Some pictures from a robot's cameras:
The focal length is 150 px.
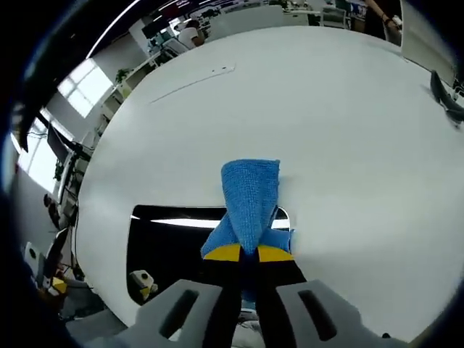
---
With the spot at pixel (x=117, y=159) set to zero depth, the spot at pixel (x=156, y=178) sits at -7.5 cm.
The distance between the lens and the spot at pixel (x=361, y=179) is 12.5 cm.
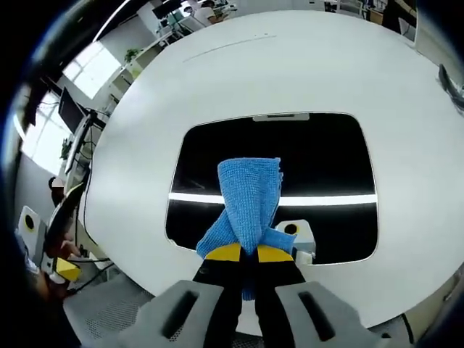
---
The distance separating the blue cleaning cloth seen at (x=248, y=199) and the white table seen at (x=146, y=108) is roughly 34.7 cm.
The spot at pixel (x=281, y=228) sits 12.4 cm from the camera.
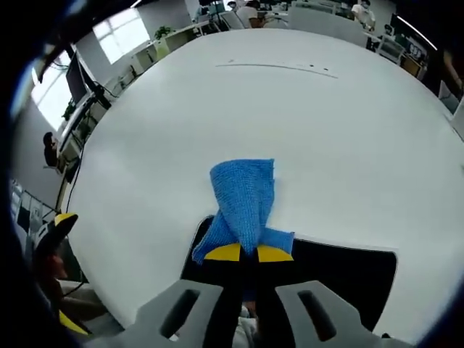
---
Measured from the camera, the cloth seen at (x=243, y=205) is 10.8 cm away.
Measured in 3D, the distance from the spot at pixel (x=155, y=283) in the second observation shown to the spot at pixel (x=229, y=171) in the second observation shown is 18.5 cm.
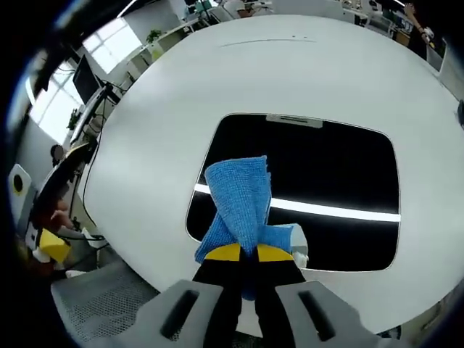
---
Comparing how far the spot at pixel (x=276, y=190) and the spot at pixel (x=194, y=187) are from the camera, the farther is the spot at pixel (x=194, y=187).
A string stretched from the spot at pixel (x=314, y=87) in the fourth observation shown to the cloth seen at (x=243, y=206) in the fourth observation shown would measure 20.6 cm.
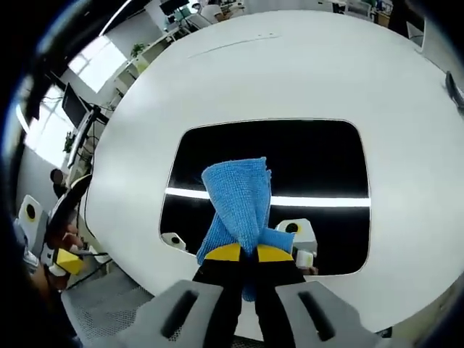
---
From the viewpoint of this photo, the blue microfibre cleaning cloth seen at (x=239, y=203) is 10.6 cm away.
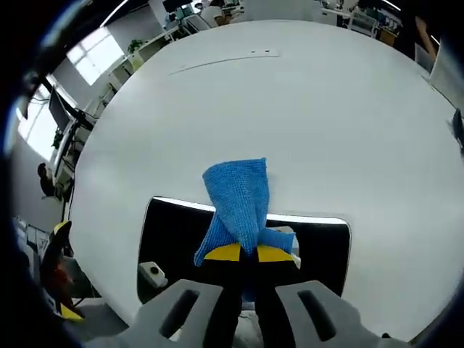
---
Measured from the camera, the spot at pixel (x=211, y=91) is 22.7 cm away.
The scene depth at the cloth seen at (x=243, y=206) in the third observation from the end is 10.7 cm.
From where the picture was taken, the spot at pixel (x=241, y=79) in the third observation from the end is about 22.6 cm away.
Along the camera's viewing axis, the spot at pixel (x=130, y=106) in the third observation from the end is 34.6 cm out.
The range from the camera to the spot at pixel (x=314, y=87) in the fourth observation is 18.3 cm.
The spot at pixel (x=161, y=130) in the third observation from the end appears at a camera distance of 23.0 cm.
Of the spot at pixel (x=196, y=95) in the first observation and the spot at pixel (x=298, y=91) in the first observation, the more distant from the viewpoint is the spot at pixel (x=196, y=95) in the first observation.
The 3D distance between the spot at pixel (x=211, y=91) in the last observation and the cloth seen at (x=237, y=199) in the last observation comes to 20.5 cm.
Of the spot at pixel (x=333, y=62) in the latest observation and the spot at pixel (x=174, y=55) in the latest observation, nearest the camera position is the spot at pixel (x=333, y=62) in the latest observation.
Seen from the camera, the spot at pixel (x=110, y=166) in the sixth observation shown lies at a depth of 22.6 cm.
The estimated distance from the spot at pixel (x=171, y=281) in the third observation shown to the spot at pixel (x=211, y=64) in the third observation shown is 44.6 cm.
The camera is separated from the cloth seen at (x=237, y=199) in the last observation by 10.7 cm.
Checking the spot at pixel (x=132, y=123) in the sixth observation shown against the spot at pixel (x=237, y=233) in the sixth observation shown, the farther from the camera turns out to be the spot at pixel (x=132, y=123) in the sixth observation shown.
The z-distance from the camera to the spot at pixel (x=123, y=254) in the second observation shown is 17.6 cm.
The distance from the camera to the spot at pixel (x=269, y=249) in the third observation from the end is 9.6 cm.
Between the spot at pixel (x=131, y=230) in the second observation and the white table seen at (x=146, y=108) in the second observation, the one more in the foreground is the spot at pixel (x=131, y=230) in the second observation.
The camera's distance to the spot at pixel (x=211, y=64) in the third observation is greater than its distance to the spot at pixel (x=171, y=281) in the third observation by 18.6 cm.
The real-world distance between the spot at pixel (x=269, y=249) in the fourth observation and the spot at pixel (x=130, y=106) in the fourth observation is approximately 51.3 cm.
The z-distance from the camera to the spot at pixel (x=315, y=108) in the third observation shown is 19.4 cm.
